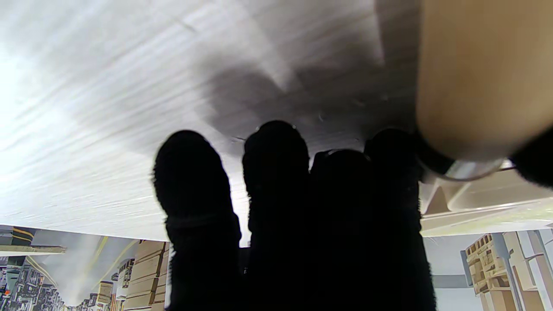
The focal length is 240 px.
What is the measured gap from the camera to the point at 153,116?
0.080 m

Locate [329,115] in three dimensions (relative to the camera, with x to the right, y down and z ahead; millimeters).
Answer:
(17, -13, 82)

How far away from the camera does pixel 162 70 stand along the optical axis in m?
0.062

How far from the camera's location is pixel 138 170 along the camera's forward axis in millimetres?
123

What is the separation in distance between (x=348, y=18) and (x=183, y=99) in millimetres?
51

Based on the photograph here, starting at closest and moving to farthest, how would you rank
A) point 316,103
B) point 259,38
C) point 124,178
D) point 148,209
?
point 259,38, point 316,103, point 124,178, point 148,209

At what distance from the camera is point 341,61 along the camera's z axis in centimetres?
6.1

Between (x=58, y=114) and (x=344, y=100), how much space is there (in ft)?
0.308

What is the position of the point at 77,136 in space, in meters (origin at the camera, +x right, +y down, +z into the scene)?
(-0.079, -0.007, 0.090)

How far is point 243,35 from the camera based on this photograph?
0.177 ft

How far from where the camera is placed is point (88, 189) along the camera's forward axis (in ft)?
0.487

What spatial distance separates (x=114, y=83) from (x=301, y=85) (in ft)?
0.173

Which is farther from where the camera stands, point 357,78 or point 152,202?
point 152,202

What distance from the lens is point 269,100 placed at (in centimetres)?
7.4

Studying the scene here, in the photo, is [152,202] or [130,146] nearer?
[130,146]

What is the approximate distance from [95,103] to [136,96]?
0.014 metres

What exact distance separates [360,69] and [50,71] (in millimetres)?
82

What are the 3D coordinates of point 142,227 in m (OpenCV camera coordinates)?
(-0.167, 0.089, 0.283)

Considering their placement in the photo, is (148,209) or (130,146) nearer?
(130,146)

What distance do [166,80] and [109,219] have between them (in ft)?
0.769

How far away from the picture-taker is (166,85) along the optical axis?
6.7 cm

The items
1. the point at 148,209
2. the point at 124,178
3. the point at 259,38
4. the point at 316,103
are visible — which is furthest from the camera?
the point at 148,209

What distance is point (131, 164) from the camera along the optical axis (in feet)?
0.380
